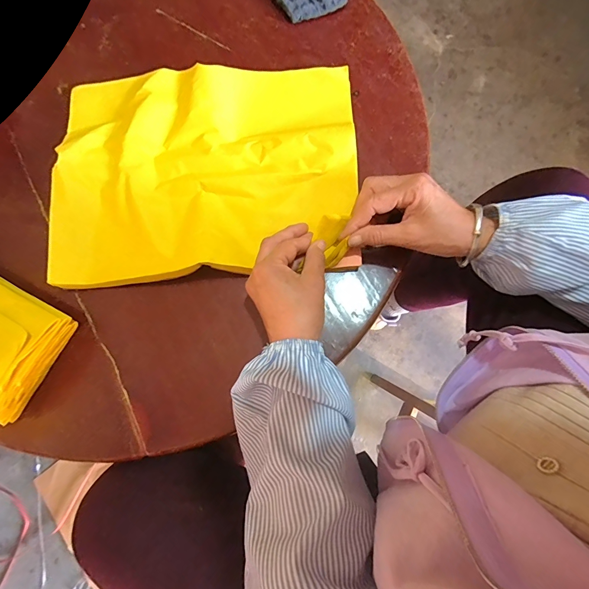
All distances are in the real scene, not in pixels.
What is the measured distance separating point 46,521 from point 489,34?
1.81m

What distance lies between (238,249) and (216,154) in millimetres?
122

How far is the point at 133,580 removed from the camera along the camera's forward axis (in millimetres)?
320

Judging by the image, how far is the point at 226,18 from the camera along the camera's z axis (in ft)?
1.53

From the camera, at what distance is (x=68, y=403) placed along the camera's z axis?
38.0 centimetres

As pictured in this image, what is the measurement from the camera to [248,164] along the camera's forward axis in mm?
404

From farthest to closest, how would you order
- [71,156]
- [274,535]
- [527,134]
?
[527,134], [71,156], [274,535]

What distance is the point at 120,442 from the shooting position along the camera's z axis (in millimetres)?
368

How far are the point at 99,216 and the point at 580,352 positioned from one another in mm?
461

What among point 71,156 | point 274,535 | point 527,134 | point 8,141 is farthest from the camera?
point 527,134

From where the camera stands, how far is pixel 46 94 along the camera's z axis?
0.46 metres

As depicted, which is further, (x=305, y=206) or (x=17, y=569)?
(x=17, y=569)

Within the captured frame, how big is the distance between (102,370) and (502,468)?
1.263 feet

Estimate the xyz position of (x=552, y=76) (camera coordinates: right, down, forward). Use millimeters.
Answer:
(766, -646, 1018)

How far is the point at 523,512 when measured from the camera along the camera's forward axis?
0.573ft

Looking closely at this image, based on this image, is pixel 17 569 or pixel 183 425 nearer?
pixel 183 425

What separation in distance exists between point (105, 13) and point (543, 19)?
4.117 ft

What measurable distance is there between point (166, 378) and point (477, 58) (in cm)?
125.2

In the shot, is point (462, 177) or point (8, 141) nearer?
point (8, 141)

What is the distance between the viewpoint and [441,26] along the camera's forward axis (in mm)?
1056

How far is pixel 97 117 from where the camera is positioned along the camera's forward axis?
0.41 metres

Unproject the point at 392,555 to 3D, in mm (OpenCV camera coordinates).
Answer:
(54, 145, 190)

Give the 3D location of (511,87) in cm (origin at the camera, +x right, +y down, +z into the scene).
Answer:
(64.3, -61.5, 101.7)
